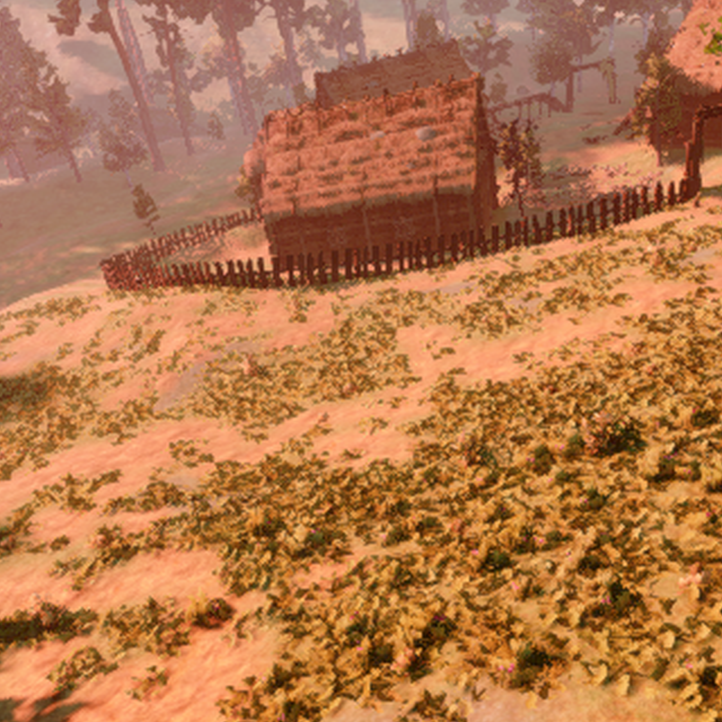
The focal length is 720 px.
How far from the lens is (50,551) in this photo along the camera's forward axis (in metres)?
15.9

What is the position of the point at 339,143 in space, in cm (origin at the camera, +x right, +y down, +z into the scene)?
(-128, -1191, 4333)

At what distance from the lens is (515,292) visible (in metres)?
27.1

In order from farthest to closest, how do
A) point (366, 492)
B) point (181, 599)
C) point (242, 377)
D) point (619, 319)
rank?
point (242, 377)
point (619, 319)
point (366, 492)
point (181, 599)

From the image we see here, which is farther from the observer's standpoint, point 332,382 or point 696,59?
point 696,59

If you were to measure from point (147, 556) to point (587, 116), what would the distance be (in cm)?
6314

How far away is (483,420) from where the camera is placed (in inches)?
701

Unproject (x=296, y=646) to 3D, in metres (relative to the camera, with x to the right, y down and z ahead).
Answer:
(-0.99, 4.39, 10.51)

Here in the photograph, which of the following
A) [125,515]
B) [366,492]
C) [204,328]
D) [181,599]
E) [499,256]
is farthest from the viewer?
[499,256]

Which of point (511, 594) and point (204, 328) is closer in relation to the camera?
point (511, 594)

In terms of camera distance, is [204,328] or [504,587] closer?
[504,587]

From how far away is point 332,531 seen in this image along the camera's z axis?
13642 mm

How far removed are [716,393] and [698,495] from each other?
483 cm

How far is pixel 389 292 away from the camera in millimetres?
29962

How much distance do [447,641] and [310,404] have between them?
1398 cm

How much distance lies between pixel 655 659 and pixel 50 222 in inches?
2686

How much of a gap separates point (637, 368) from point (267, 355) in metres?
12.9

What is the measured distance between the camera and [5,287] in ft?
165

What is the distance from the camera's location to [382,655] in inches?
368

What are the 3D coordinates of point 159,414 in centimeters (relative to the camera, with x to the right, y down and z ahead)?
(-671, 184, 2376)

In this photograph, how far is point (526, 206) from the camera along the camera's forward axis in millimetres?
48026

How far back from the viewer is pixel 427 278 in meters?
31.3

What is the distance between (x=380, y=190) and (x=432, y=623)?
34.3m
